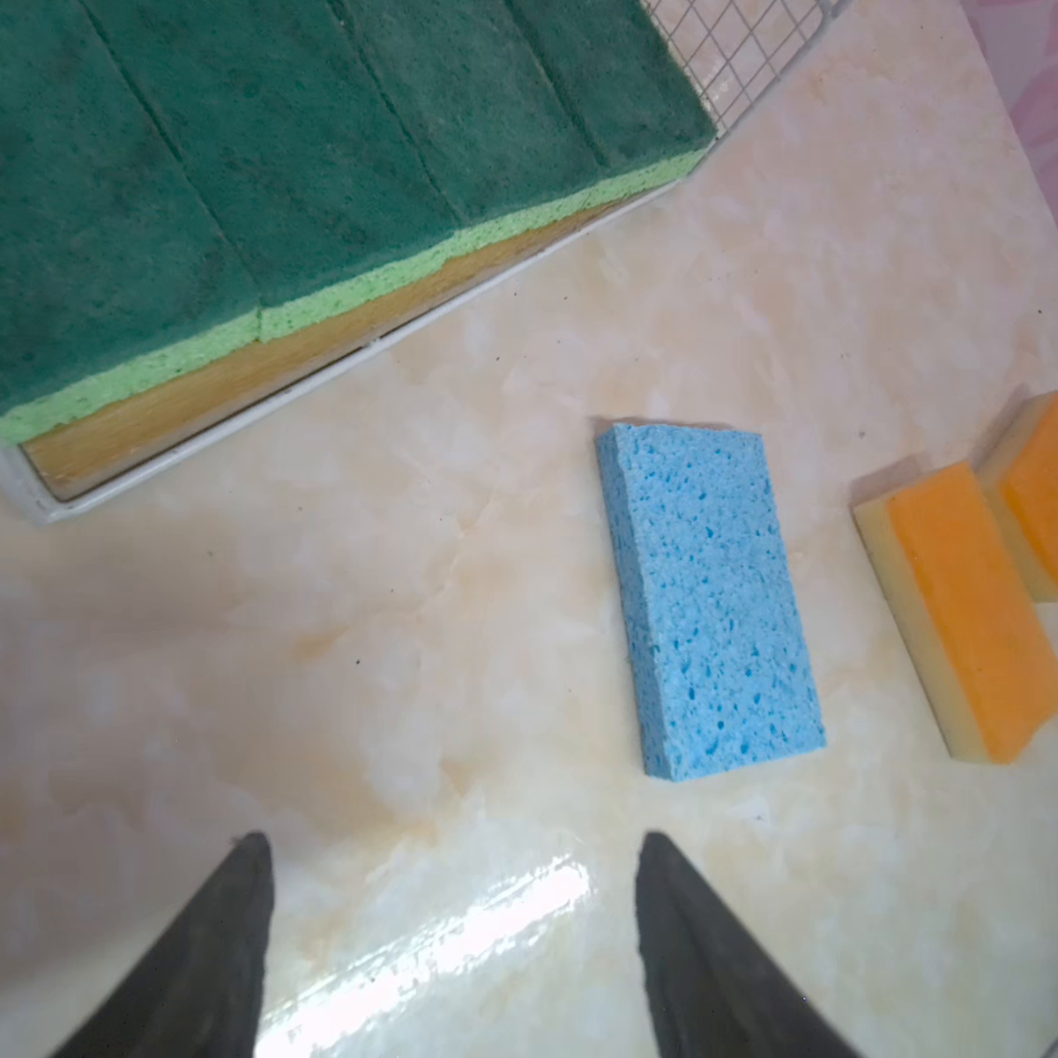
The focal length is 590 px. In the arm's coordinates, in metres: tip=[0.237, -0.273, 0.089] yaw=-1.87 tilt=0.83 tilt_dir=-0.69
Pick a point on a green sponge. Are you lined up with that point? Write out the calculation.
Green sponge: at (63, 262)
Going straight down, the gripper lands at: (331, 805)
Error right in the image ≈ -0.077 m
Error up in the image ≈ 0.118 m
Image right, in the arm's axes = (cos(yaw), sin(yaw)) = (cos(-1.87), sin(-1.87)) = (-0.295, -0.956)
Image up, in the arm's axes = (-sin(yaw), cos(yaw)) = (0.956, -0.295)
Move = error right * image right + error up * image up = -0.077 * (-0.295, -0.956) + 0.118 * (0.956, -0.295) = (0.136, 0.039) m
Goal = tip + move = (0.237, -0.273) + (0.136, 0.039) = (0.373, -0.234) m
Length of the move = sqrt(0.136^2 + 0.039^2) = 0.141 m
Lined up (within 0.02 m)? 0.141 >= 0.02, so no
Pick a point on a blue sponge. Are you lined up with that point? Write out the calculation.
Blue sponge: at (727, 696)
Going straight down, the gripper lands at: (331, 805)
Error right in the image ≈ 0.136 m
Error up in the image ≈ 0.027 m
Image right, in the arm's axes = (cos(yaw), sin(yaw)) = (cos(-1.87), sin(-1.87)) = (-0.295, -0.956)
Image up, in the arm's axes = (-sin(yaw), cos(yaw)) = (0.956, -0.295)
Move = error right * image right + error up * image up = 0.136 * (-0.295, -0.956) + 0.027 * (0.956, -0.295) = (-0.014, -0.138) m
Goal = tip + move = (0.237, -0.273) + (-0.014, -0.138) = (0.223, -0.411) m
Length of the move = sqrt((-0.014)^2 + (-0.138)^2) = 0.139 m
Lined up (within 0.02 m)? 0.139 >= 0.02, so no
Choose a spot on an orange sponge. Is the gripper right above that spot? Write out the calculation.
Orange sponge: at (979, 648)
Going straight down, the gripper lands at: (331, 805)
Error right in the image ≈ 0.279 m
Error up in the image ≈ 0.047 m
Image right, in the arm's axes = (cos(yaw), sin(yaw)) = (cos(-1.87), sin(-1.87)) = (-0.295, -0.956)
Image up, in the arm's axes = (-sin(yaw), cos(yaw)) = (0.956, -0.295)
Move = error right * image right + error up * image up = 0.279 * (-0.295, -0.956) + 0.047 * (0.956, -0.295) = (-0.037, -0.281) m
Goal = tip + move = (0.237, -0.273) + (-0.037, -0.281) = (0.200, -0.554) m
Length of the move = sqrt((-0.037)^2 + (-0.281)^2) = 0.283 m
Lined up (within 0.02 m)? 0.283 >= 0.02, so no
